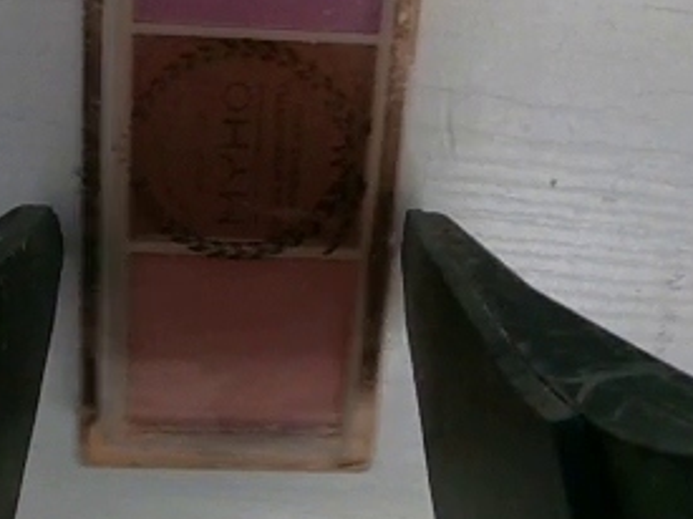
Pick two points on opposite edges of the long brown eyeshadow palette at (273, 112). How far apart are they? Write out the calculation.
Physical size ≈ 4.5 cm
Edge pixels: (86, 108), (399, 115)
Apparent size = √((399 − 86)² + (115 − 108)²) = 313 px
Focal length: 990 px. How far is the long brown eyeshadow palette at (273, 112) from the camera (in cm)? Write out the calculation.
Distance = focal length × physical size ÷ apparent size = 990 × 4.5 ÷ 313 = 14.2 cm
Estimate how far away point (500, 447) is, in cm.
8.8
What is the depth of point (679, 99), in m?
0.151
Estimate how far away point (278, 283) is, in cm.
14.8
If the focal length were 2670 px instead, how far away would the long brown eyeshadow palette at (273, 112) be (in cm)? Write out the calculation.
Distance = focal length × physical size ÷ apparent size = 2670 × 4.5 ÷ 313 = 38.4 cm
